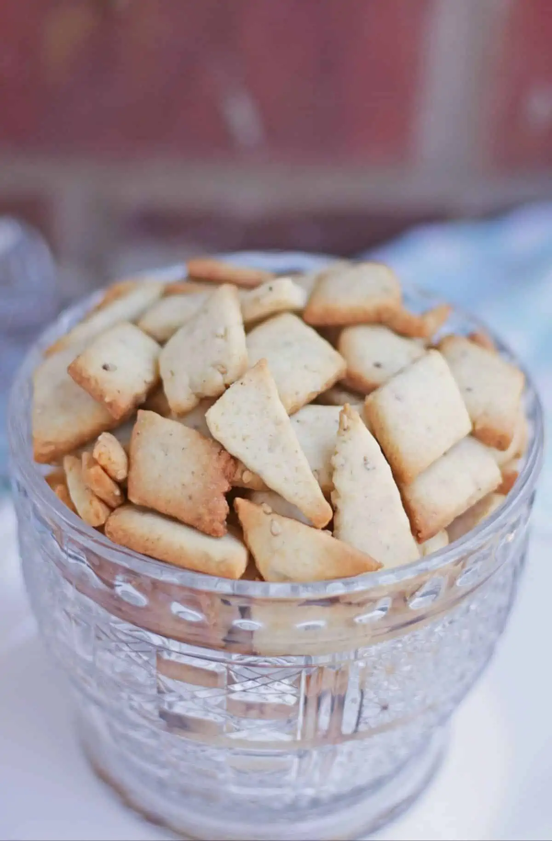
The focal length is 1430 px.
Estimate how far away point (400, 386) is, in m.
0.351
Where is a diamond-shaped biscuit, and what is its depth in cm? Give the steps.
Pixel: (418, 416)
Opposite edges: (398, 480), (437, 351)
Size in pixels = sqrt((437 - 398)^2 + (480 - 351)^2) = 135 px
Real size ≈ 3.3 cm
Depth = focal length * real size / size in pixels = 1430 * 3.3 / 135 = 35.0 cm
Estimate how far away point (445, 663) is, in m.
0.355
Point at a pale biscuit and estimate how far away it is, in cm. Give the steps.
Pixel: (369, 496)
Opposite edges: (343, 407), (390, 565)
Size in pixels = sqrt((390 - 343)^2 + (565 - 407)^2) = 165 px
Real size ≈ 3.8 cm
Depth = focal length * real size / size in pixels = 1430 * 3.8 / 165 = 32.9 cm
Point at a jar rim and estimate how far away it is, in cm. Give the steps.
Pixel: (230, 584)
Opposite edges: (11, 445), (532, 487)
Size in pixels = sqrt((532 - 11)^2 + (487 - 445)^2) = 523 px
Real size ≈ 12.4 cm
Depth = focal length * real size / size in pixels = 1430 * 12.4 / 523 = 33.9 cm
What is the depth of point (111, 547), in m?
0.327
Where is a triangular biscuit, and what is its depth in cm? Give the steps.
Pixel: (267, 442)
Opposite edges: (231, 386), (321, 526)
Size in pixels = sqrt((321 - 231)^2 + (526 - 386)^2) = 166 px
Real size ≈ 3.9 cm
Depth = focal length * real size / size in pixels = 1430 * 3.9 / 166 = 33.6 cm
